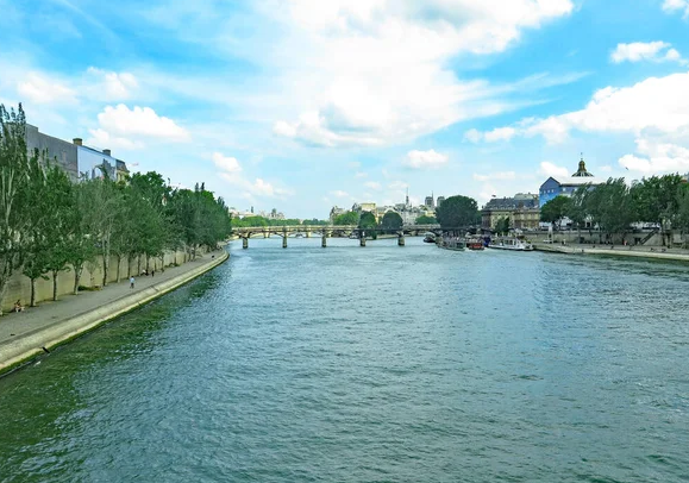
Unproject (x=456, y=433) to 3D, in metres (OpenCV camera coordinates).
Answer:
(3.59, 6.17, 17.84)

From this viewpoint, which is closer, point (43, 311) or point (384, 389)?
point (384, 389)

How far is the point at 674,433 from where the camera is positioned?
17568 millimetres

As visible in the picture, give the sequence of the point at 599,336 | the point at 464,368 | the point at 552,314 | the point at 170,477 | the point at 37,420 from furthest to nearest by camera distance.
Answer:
the point at 552,314 > the point at 599,336 > the point at 464,368 > the point at 37,420 > the point at 170,477

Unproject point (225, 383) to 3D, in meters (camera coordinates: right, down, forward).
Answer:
(-5.02, 6.01, 23.56)

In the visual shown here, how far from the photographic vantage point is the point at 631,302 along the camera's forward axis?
146 feet

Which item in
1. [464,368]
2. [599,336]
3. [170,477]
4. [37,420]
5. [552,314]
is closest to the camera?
[170,477]

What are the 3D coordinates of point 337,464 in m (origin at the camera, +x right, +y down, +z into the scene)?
(-0.20, 6.35, 15.84)

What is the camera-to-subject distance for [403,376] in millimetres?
24221

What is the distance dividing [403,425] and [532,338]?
15824 millimetres

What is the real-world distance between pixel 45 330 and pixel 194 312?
1469cm

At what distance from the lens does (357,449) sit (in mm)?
16831

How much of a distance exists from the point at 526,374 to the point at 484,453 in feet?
29.0

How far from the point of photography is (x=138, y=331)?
115 feet

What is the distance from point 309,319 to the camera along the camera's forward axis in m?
38.7

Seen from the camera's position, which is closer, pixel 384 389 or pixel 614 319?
pixel 384 389

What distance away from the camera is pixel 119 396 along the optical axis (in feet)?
71.5

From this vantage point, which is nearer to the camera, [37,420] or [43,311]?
[37,420]

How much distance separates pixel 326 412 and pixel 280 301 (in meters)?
28.6

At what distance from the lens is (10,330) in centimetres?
2849

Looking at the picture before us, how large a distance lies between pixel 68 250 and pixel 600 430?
33470mm

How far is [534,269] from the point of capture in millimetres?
77368

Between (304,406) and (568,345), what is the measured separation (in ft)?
53.8
